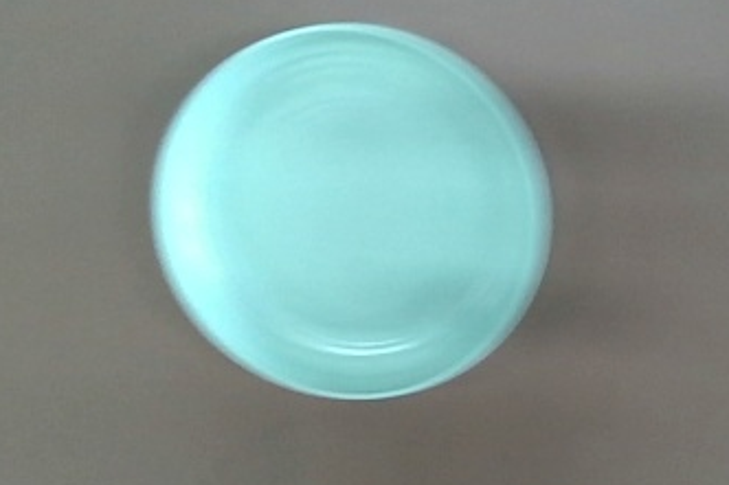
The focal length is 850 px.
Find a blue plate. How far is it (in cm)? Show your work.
Pixel: (354, 211)
Opposite edges: (152, 211), (550, 211)
Apparent span = 550 - 152 = 398 px
Real span ≈ 20.2 cm
Distance from the camera = focal length · real span / apparent span = 850 · 20.2 / 398 = 43.1 cm
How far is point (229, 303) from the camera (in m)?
0.462
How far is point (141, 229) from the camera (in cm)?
46.4
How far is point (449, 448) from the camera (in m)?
0.501
